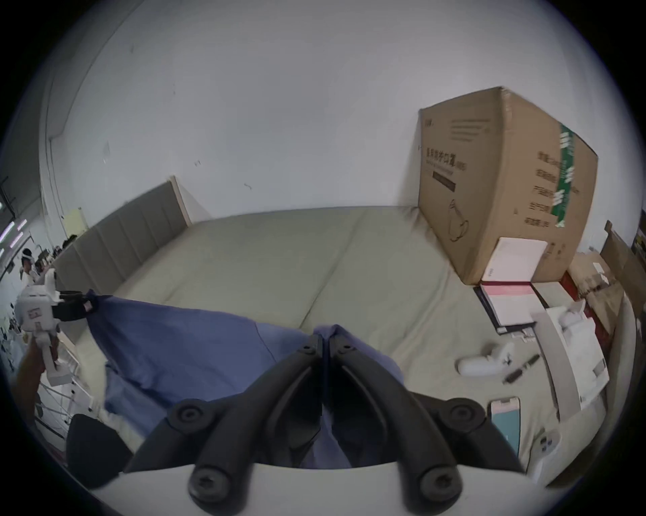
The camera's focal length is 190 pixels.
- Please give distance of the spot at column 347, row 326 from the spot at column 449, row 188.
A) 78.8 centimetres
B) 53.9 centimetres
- B
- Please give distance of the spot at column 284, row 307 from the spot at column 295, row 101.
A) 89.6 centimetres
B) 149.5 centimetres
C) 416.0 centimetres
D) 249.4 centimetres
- A
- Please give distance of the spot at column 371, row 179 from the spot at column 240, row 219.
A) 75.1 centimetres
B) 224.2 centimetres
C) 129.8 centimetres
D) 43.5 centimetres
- A
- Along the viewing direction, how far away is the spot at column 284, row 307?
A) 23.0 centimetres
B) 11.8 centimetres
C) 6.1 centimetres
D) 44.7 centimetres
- D
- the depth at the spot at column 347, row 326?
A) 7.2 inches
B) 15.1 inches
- B
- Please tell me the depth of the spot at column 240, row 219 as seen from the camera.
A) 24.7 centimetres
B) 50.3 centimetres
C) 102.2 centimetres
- C
